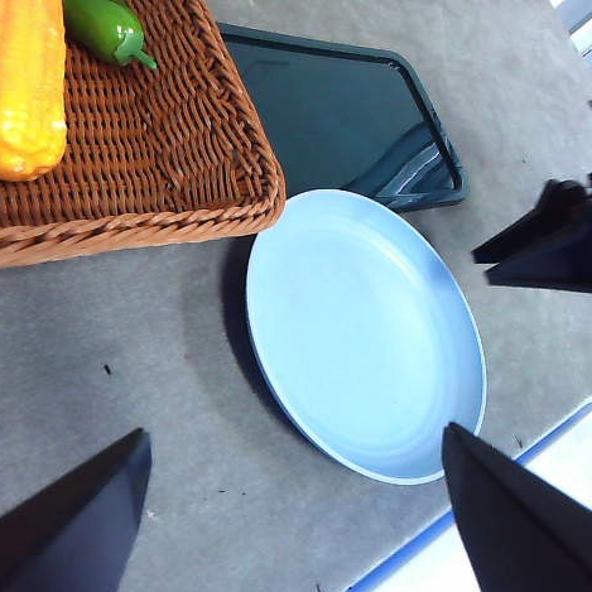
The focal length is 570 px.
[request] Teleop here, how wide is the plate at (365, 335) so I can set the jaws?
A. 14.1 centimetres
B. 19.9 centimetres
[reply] B. 19.9 centimetres
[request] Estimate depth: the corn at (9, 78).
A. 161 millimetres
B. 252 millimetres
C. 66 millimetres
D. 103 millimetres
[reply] B. 252 millimetres
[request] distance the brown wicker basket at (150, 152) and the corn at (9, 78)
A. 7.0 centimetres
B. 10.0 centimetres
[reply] B. 10.0 centimetres
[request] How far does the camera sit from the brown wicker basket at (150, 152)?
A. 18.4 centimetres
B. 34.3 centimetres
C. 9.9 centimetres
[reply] B. 34.3 centimetres
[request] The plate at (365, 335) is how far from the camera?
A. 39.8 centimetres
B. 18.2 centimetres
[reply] A. 39.8 centimetres
